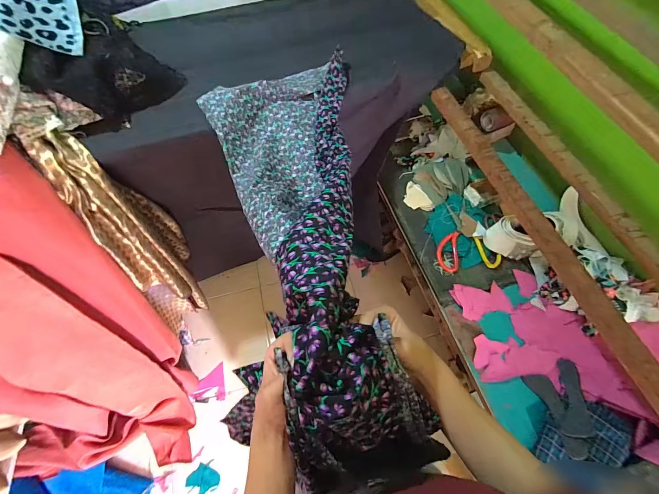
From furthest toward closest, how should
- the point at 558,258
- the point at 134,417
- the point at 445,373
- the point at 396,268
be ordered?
the point at 396,268 > the point at 134,417 > the point at 558,258 > the point at 445,373

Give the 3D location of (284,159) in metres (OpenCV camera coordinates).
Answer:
(-0.093, -0.181, 0.679)

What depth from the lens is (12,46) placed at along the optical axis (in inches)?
22.60

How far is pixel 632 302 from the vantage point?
0.680 meters

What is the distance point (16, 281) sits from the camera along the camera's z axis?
632 mm

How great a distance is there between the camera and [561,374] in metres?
0.694

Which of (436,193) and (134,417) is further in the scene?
(134,417)

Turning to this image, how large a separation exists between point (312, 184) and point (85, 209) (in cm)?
48.6

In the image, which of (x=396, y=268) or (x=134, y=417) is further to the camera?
(x=396, y=268)

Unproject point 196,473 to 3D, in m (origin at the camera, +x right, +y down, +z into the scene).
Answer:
(-0.447, 0.763, 1.111)

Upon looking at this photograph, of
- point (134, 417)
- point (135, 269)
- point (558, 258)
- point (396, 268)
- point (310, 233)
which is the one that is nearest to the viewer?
point (310, 233)

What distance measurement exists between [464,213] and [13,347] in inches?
42.82

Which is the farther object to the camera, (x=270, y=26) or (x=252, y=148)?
(x=270, y=26)

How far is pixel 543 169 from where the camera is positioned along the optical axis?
0.962m

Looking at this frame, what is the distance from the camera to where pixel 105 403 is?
1.034 meters

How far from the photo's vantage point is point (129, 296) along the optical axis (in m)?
0.868

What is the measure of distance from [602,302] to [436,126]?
27.37 inches

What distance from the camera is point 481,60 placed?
2.655 feet

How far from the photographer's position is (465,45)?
799 millimetres

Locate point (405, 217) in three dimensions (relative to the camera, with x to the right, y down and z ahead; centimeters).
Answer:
(20.5, -7.9, 89.1)

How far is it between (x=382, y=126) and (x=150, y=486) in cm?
134.3

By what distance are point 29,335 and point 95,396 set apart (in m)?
0.387

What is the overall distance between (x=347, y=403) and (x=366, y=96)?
2.378 ft
